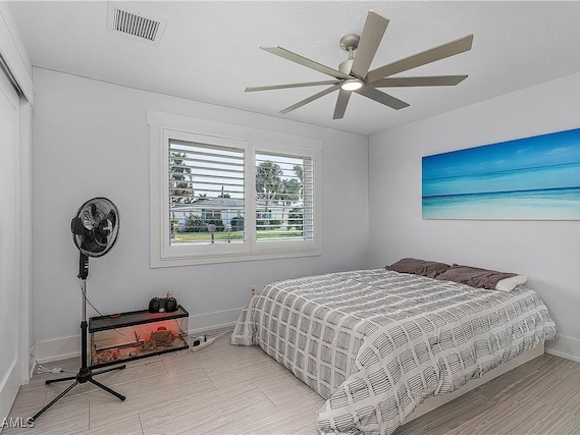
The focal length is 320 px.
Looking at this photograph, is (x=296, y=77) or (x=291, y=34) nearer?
(x=291, y=34)

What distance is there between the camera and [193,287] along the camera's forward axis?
3447mm

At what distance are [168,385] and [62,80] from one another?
2733 millimetres

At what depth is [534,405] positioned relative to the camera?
2.12 meters

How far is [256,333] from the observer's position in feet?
10.0

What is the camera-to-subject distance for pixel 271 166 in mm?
4016

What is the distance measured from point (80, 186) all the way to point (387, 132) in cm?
386

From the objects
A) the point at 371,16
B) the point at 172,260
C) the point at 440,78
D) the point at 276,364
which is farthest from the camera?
the point at 172,260

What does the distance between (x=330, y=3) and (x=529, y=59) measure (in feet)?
5.96

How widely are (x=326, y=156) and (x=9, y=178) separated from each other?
338cm

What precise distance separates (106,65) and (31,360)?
2510 mm

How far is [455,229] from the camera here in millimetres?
3760

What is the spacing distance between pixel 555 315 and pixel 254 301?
2796mm

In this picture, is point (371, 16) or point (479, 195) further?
point (479, 195)

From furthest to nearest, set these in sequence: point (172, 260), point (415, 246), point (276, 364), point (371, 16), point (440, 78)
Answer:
1. point (415, 246)
2. point (172, 260)
3. point (276, 364)
4. point (440, 78)
5. point (371, 16)

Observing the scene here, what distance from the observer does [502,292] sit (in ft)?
9.19

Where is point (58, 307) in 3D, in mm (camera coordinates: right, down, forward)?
(-2033, 788, 2811)

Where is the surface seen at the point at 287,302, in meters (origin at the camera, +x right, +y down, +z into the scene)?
(-0.02, 0.71, 2.69)

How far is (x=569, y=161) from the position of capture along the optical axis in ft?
9.29

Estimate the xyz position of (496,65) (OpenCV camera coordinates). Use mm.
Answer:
(1733, -1271, 2668)

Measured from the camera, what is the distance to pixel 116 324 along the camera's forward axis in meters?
2.71

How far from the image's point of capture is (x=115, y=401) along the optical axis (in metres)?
2.16

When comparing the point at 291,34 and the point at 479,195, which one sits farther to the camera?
the point at 479,195
